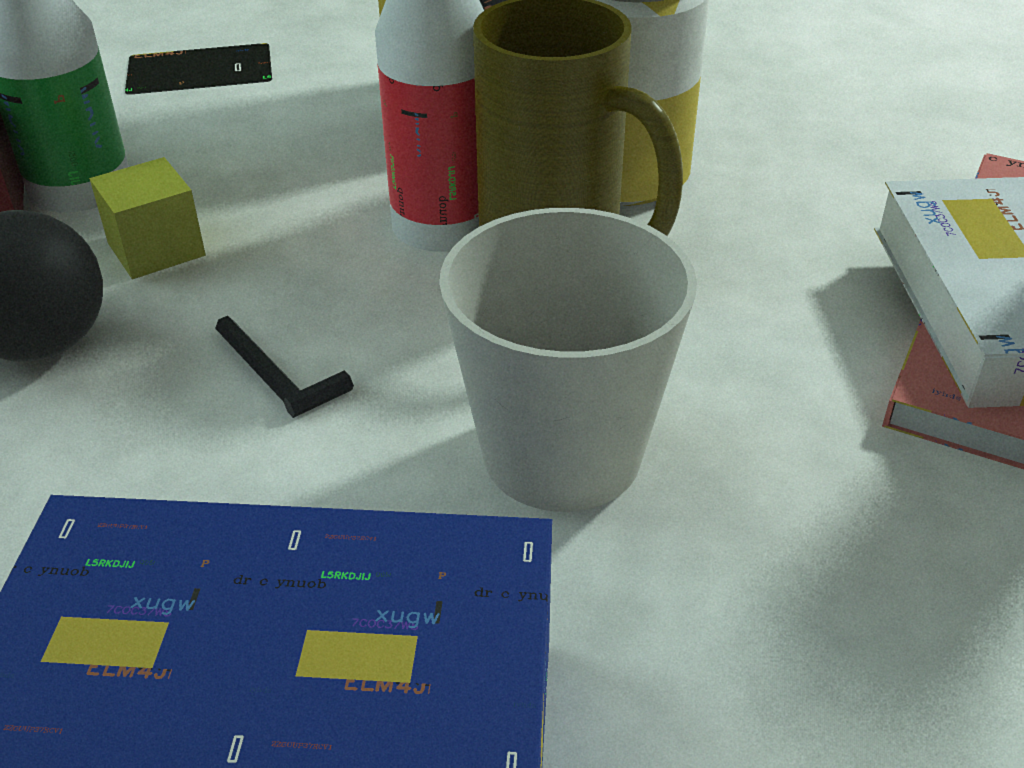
The actual distance between the card at 198,68 and the block at 148,217 is close to 8.5 inches.
The camera depth at the block at 148,217 is 20.3 inches.
Pixel 484,307 lies at a distance from the cup at 566,301 of about 1.4 inches.
The 3D distance between pixel 19,332 and the mug at 562,111 comes to 9.2 inches.
The z-distance from the camera to the cup at 566,301 is 17.1 inches.
Given the mug at 562,111 and the card at 198,68, the farther one from the lens is the card.
Pixel 19,332 appears at a camera distance of 17.7 inches.
The range from the camera to pixel 524,722 is 11.0 inches.
